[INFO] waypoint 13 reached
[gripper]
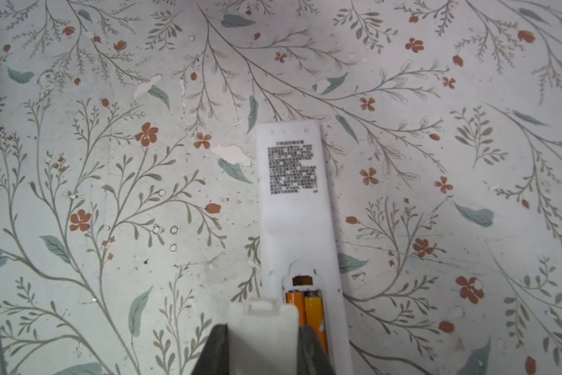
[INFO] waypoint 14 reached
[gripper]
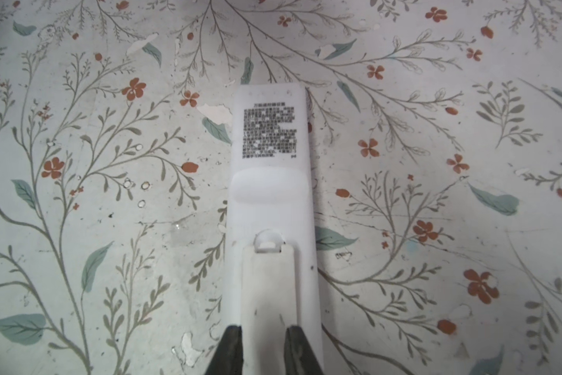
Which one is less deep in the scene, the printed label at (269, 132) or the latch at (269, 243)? the latch
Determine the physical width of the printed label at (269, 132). approximately 33 millimetres
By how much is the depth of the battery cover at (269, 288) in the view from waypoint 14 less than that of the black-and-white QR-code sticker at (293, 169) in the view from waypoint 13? 60 millimetres
